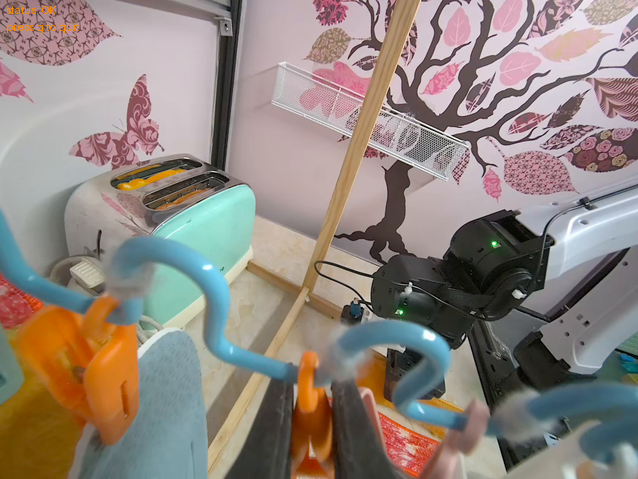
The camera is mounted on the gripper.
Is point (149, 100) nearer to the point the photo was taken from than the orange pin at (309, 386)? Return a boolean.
False
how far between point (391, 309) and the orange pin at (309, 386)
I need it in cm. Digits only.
25
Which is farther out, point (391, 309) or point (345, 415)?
point (391, 309)
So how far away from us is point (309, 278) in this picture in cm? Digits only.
53
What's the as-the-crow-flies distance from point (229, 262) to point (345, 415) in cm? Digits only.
47
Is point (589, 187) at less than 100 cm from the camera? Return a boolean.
True
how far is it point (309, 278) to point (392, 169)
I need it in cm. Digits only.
35
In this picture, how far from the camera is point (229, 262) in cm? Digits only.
51
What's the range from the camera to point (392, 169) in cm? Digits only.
69
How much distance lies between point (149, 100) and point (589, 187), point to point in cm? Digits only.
94
